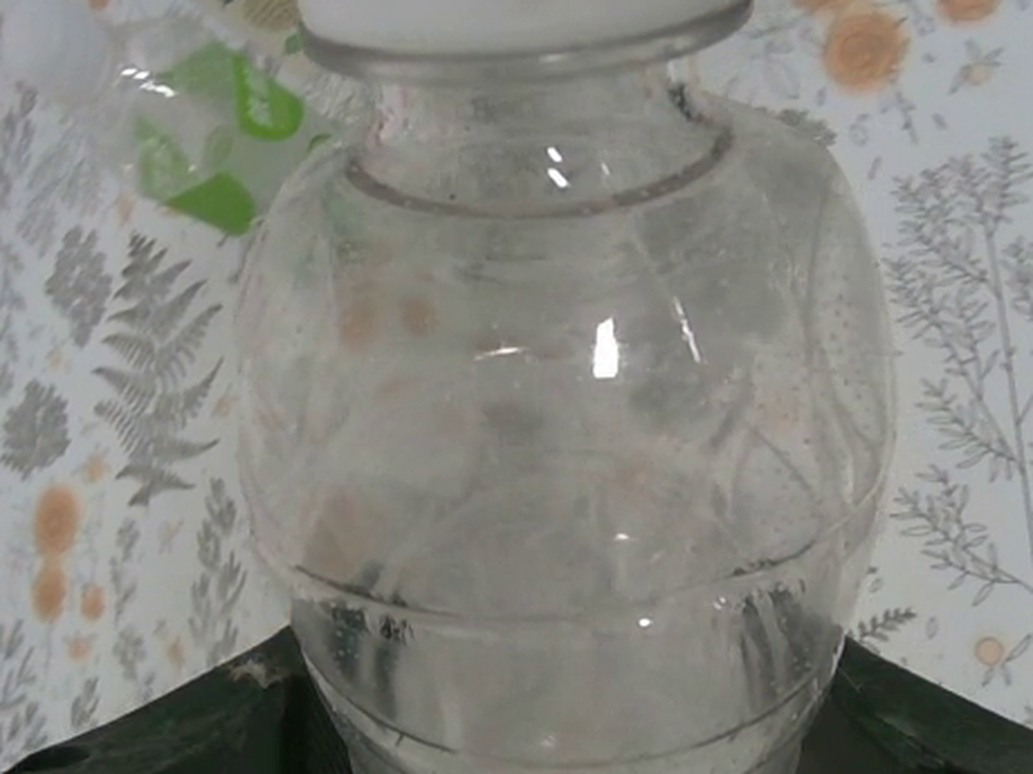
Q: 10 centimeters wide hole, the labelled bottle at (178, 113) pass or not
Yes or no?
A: Yes
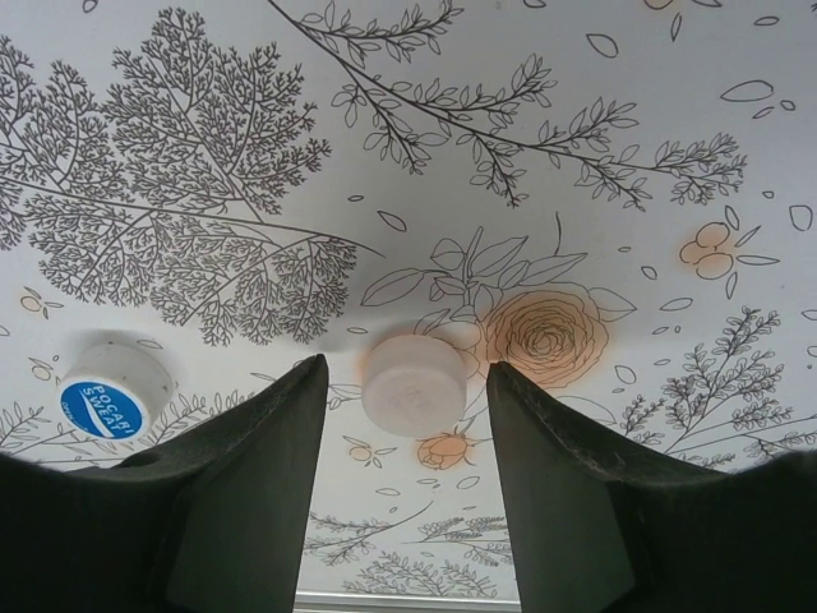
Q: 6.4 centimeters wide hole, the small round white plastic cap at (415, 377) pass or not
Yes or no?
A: Yes
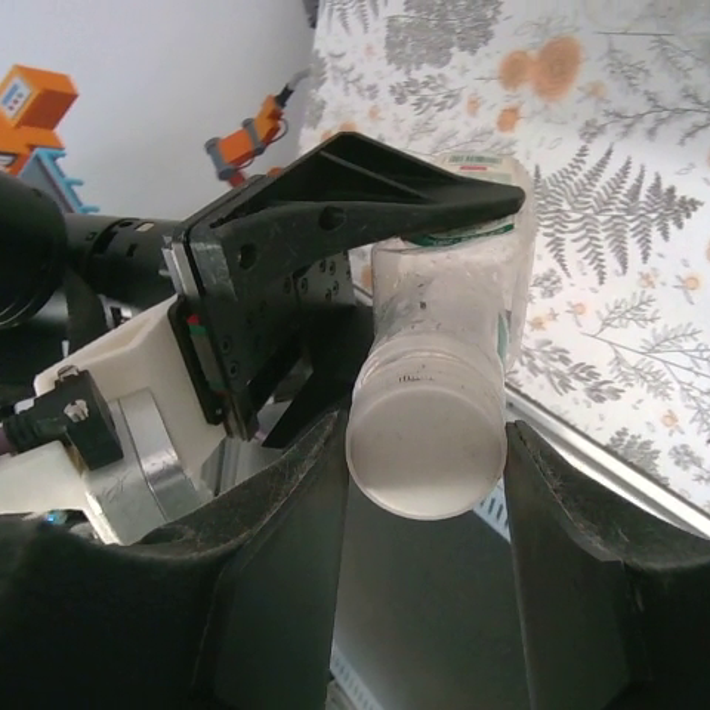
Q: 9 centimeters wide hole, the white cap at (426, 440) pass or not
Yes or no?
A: Yes
